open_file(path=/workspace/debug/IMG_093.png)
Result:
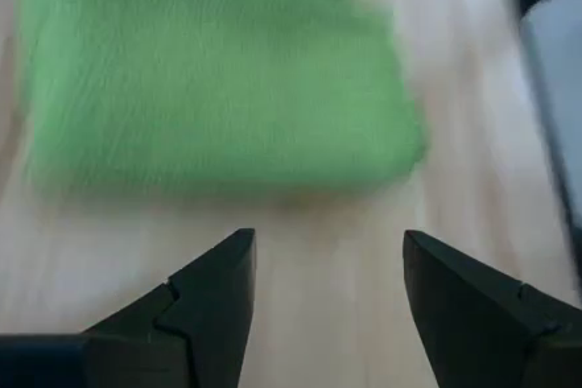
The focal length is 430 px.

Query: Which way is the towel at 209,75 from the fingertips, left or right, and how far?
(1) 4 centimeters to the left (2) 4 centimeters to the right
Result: 1
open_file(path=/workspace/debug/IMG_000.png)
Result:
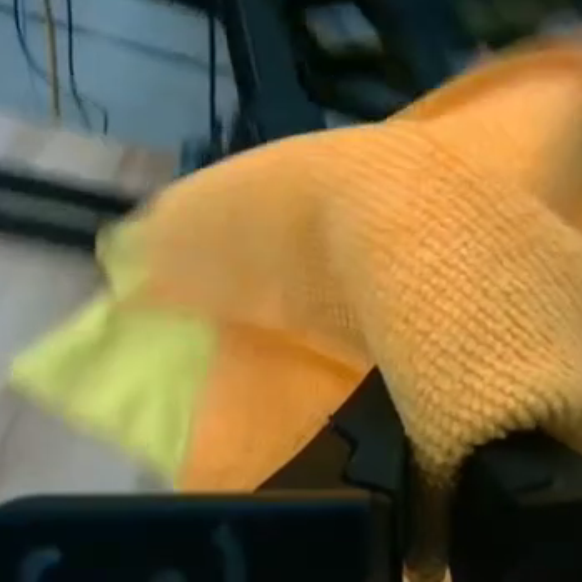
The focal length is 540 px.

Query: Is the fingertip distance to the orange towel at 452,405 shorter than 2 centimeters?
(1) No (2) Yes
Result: 1
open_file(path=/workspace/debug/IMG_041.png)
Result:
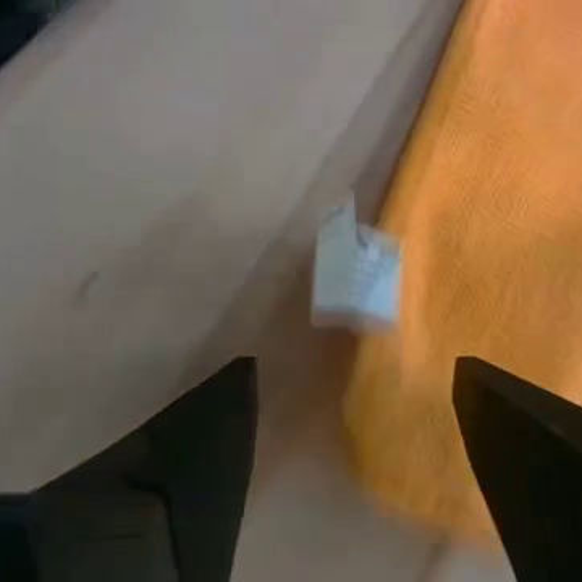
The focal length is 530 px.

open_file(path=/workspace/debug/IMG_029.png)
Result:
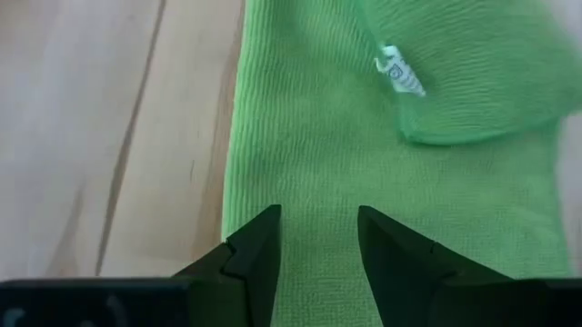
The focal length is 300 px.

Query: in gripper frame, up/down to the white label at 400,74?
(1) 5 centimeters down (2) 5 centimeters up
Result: 2
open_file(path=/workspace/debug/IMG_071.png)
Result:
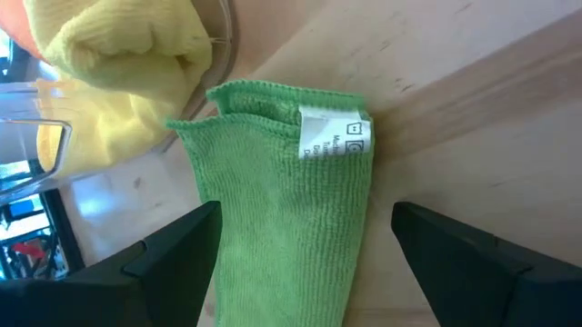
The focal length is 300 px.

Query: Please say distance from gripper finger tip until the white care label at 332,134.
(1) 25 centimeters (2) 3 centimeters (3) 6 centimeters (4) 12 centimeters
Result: 2
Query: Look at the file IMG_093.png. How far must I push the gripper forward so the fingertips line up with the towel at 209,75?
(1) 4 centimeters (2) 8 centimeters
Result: 2
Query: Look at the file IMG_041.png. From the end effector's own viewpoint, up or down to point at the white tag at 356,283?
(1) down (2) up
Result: 2
